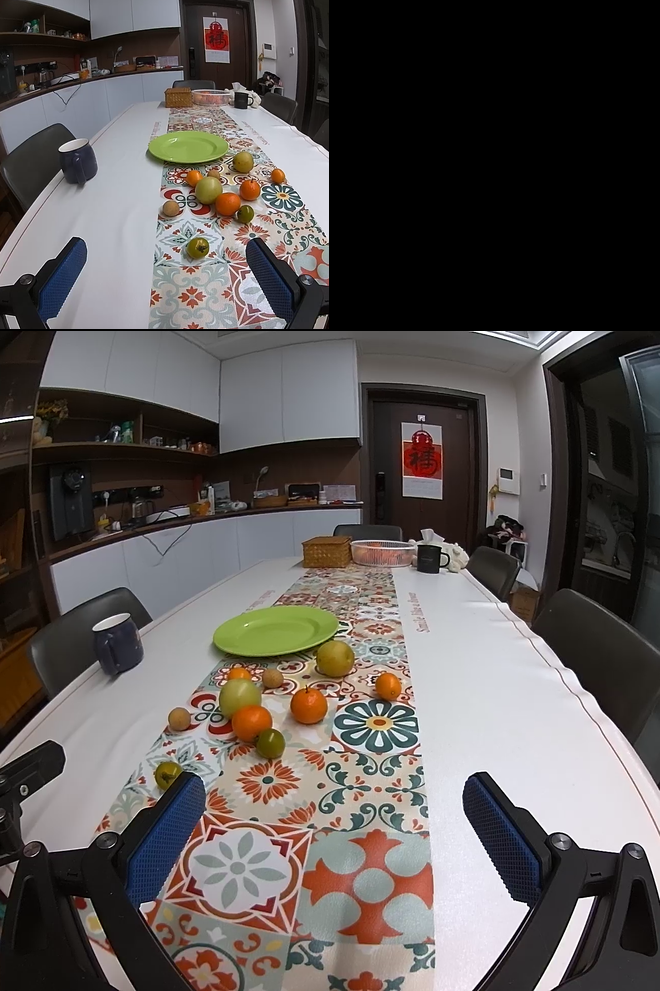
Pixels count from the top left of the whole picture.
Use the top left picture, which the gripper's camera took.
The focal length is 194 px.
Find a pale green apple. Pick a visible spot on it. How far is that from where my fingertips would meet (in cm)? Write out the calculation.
Where the fingertips would meet: pixel (166, 234), depth: about 13.1 cm
Pale green apple: pixel (208, 190), depth: about 31.8 cm
Forward = object depth - fingertip depth = 31.8 - 13.1 = 18.7 cm
Right of the fingertips: about 7.1 cm
Down from the fingertips: about -2.5 cm
Distance = sqrt(forward^2 + right^2 + down^2) = sqrt(18.7^2 + 7.1^2 + (-2.5)^2) = 20.2 cm
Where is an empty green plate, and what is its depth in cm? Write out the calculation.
Position in the image: (189, 146)
Edges: (148, 147), (229, 147)
Span in pixels = 229 - 148 = 81 px
True span: about 21.8 cm
Depth = focal length * true span / span in pixels = 194 * 21.8 / 81 = 52.2 cm
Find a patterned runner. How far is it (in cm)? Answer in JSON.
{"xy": [193, 288], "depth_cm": 20.8}
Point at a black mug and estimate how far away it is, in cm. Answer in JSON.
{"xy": [241, 100], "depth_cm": 98.0}
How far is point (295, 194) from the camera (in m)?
0.338
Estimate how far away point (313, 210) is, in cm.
29.4
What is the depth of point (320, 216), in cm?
27.7
